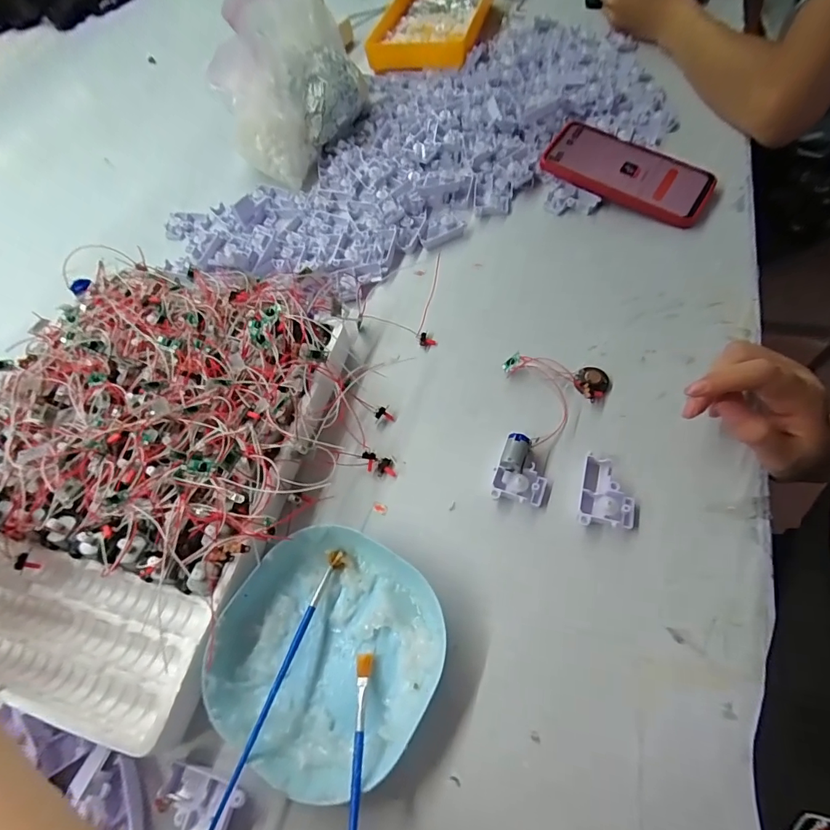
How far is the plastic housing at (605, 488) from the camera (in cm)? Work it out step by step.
Edge pixels: (608, 459), (608, 525)
Physical size across the line of sight ≈ 4.5 cm
Size in pixels = 525 − 459 = 66 px
Focal length ≈ 460 px
Distance from the camera = focal length × physical size / size in pixels = 460 × 4.5 / 66 = 31.4 cm
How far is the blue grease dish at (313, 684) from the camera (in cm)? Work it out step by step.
Edge pixels: (402, 558), (252, 769)
Physical size across the line of sight ≈ 16.0 cm
Size in pixels = √((402 − 252)² + (769 − 558)²) = 259 px
Distance from the camera = focal length × physical size / size in pixels = 460 × 16.0 / 259 = 28.4 cm
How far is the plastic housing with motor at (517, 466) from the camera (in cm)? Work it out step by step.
Edge pixels: (520, 433), (520, 502)
Physical size across the line of sight ≈ 5.0 cm
Size in pixels = 502 − 433 = 69 px
Distance from the camera = focal length × physical size / size in pixels = 460 × 5.0 / 69 = 33.3 cm
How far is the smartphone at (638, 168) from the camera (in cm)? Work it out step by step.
Edge pixels: (548, 144), (706, 205)
Physical size across the line of sight ≈ 17.5 cm
Size in pixels = √((706 − 548)² + (205 − 144)²) = 169 px
Distance from the camera = focal length × physical size / size in pixels = 460 × 17.5 / 169 = 47.6 cm
